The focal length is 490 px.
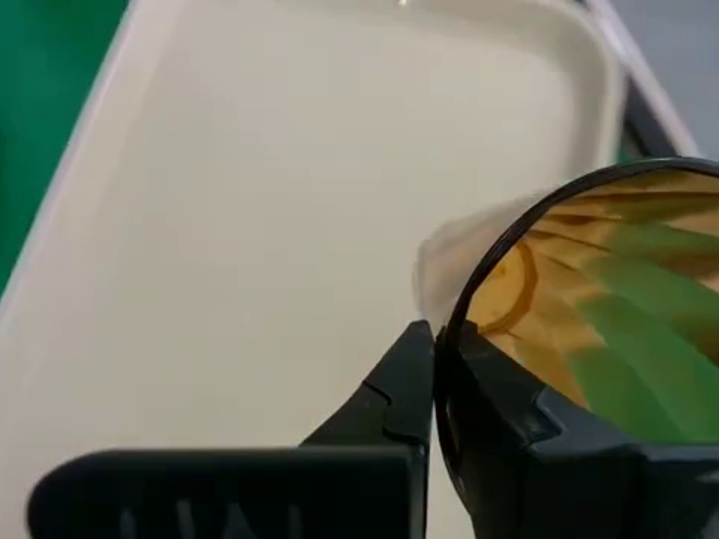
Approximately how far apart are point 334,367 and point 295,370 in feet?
0.08

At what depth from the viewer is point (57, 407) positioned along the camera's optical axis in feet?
1.02

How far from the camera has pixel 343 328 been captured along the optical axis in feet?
1.00

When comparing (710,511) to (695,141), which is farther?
(695,141)

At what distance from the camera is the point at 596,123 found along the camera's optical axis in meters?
0.31

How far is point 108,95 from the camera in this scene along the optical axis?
332mm

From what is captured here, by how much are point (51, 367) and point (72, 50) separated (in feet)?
0.73

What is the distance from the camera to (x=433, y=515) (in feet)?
0.93

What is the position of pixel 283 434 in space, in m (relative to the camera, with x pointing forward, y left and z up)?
(0.298, 0.044, -0.099)

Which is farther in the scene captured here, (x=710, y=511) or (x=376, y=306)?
(x=376, y=306)

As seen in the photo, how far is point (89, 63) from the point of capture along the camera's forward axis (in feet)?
1.19

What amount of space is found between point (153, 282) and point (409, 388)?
280 millimetres

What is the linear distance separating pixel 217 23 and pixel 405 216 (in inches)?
7.55

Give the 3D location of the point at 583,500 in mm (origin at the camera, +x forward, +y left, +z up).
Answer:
(43, -21, -21)

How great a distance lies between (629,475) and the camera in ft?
0.12

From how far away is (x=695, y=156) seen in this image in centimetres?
30.5

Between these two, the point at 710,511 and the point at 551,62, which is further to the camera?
the point at 551,62
